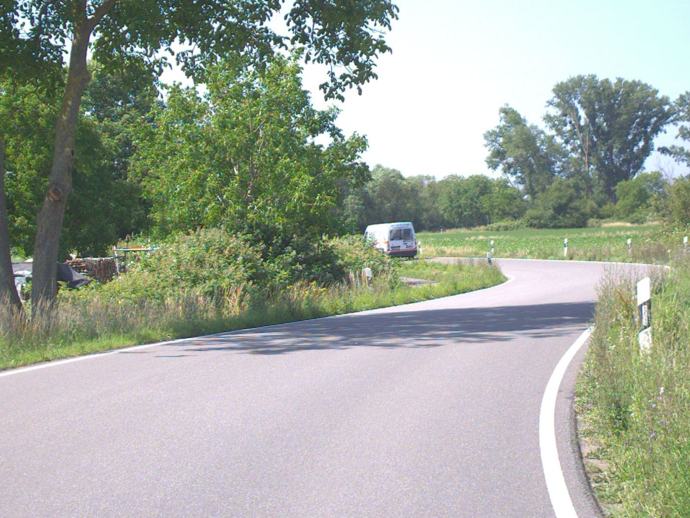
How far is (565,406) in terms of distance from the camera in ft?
48.1

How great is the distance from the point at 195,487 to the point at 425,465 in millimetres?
1802

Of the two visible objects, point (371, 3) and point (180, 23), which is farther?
point (180, 23)

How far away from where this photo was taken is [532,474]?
10822mm

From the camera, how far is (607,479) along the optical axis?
1099 centimetres

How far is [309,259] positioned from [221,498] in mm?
43078

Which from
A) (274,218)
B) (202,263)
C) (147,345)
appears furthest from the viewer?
(274,218)

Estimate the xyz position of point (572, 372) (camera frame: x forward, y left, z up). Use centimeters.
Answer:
(1774, -237, -117)

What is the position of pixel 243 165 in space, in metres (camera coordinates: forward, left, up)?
(54.78, 3.26, 3.00)

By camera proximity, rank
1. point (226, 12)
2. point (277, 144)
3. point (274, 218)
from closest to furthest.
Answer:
point (226, 12) < point (274, 218) < point (277, 144)

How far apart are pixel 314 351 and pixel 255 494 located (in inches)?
432

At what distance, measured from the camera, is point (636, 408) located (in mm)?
11793

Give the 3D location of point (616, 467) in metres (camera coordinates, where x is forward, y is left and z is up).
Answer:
(11.61, -1.85, -1.41)

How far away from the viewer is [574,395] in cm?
1554

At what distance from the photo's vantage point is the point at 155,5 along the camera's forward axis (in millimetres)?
26098

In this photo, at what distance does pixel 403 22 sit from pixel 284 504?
20.9 meters

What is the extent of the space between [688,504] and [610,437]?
5786 millimetres

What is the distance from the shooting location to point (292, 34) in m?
30.6

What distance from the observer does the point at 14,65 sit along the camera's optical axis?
27637 millimetres

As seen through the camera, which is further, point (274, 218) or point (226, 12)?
point (274, 218)

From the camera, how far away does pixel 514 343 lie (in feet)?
70.9

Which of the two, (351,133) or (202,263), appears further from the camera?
(351,133)

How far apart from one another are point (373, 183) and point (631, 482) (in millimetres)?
47272
